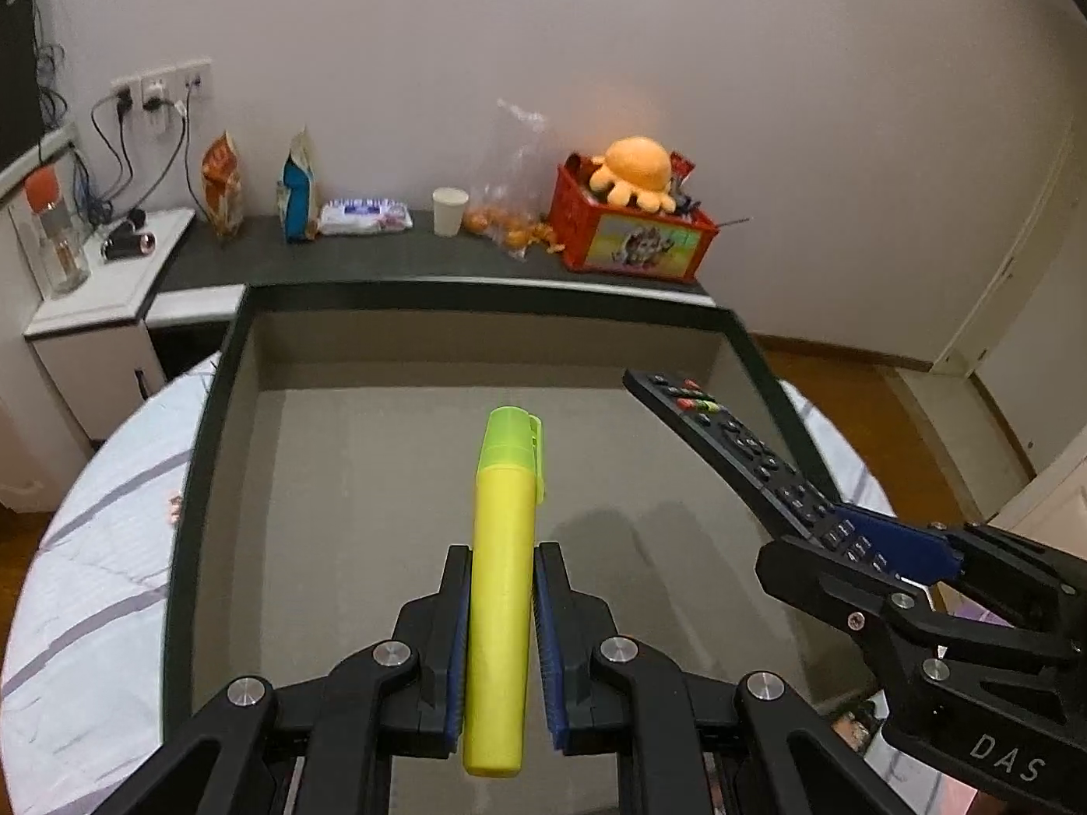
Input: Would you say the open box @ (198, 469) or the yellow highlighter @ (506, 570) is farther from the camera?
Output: open box
